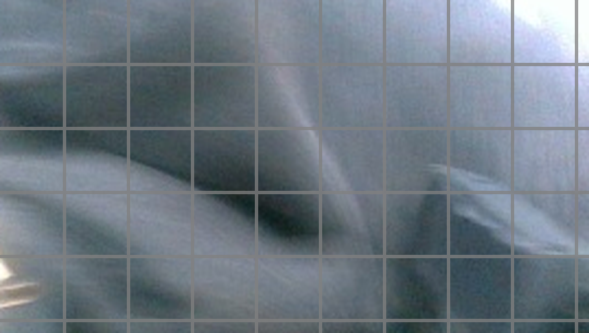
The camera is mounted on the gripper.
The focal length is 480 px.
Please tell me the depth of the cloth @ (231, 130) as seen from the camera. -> 13.2 cm
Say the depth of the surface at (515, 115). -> 15.2 cm
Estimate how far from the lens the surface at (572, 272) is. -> 7.0 cm
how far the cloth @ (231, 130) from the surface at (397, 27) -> 7.2 cm
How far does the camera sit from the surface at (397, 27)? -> 16.4 cm
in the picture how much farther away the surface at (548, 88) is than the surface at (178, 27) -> 3.1 cm
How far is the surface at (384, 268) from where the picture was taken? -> 12.5 cm
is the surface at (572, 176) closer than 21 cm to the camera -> yep
